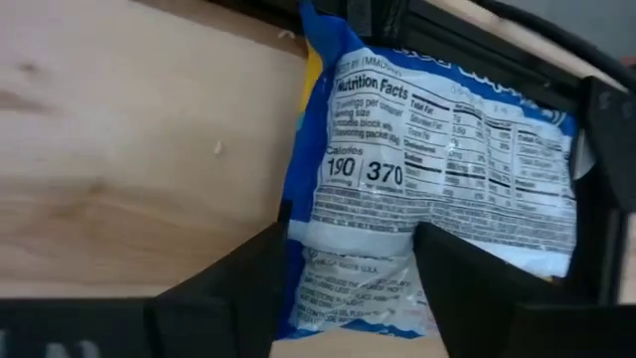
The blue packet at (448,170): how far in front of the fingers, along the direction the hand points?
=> 11 mm ahead.
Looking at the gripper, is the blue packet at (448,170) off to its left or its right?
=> Pretty sure it's right.
